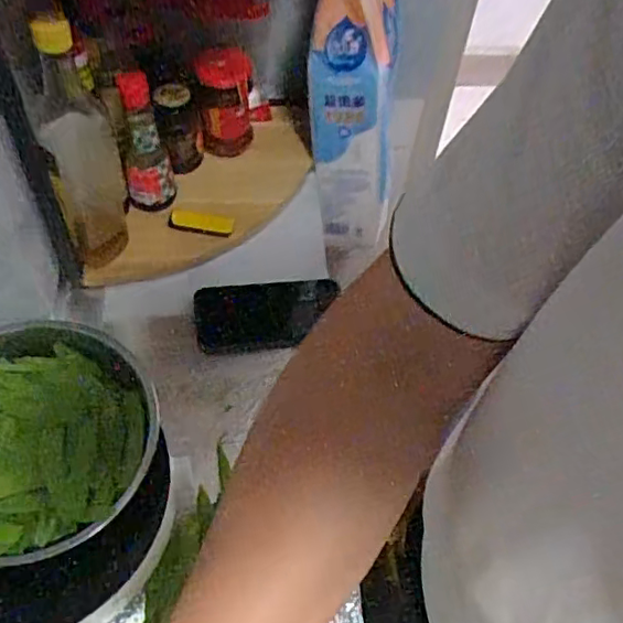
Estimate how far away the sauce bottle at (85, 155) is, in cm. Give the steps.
Endpoints: (33, 16), (119, 255)
Real span ≈ 24.4 cm
Span in pixels = √((119 − 33)² + (255 − 16)²) = 254 px
Focal length ≈ 660 px
Depth = focal length × real span ÷ span in pixels = 660 × 24.4 ÷ 254 = 63.4 cm
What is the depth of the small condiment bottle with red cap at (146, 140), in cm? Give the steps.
Endpoints: (134, 70), (157, 211)
Real span ≈ 15.5 cm
Span in pixels = √((157 − 134)² + (211 − 70)²) = 143 px
Depth = focal length × real span ÷ span in pixels = 660 × 15.5 ÷ 143 = 71.5 cm
